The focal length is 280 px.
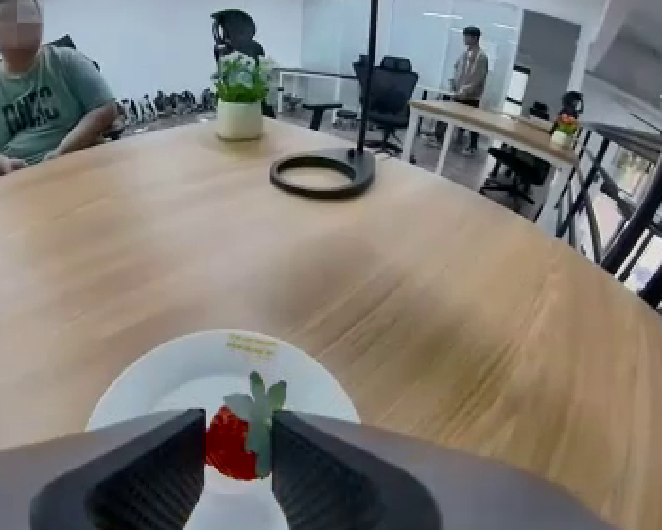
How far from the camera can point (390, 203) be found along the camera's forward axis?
41.5 cm

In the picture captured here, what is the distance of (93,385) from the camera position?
132 millimetres

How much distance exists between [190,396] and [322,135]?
66.4cm

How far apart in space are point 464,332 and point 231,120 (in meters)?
0.574

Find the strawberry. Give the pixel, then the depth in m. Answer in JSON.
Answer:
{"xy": [229, 445], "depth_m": 0.096}

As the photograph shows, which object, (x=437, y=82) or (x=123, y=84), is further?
(x=437, y=82)

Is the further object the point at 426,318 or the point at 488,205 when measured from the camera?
the point at 488,205

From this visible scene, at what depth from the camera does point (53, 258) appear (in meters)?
0.207

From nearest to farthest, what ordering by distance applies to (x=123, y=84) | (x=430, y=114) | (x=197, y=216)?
(x=197, y=216) < (x=430, y=114) < (x=123, y=84)

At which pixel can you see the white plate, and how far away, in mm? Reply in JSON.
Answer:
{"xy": [173, 373], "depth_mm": 152}

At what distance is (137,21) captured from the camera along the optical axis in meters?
3.137

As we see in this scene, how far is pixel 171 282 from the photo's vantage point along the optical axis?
0.219 meters

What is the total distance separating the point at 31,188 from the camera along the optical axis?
316 mm

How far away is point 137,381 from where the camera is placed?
0.137 m

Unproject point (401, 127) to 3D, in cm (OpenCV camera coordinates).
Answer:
(79.9, -143.5, 297.4)

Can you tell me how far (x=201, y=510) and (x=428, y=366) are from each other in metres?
0.175

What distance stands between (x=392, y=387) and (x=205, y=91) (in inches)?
242.00

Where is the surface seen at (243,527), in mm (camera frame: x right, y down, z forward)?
(-33, 128, 103)

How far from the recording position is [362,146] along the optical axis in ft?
1.663
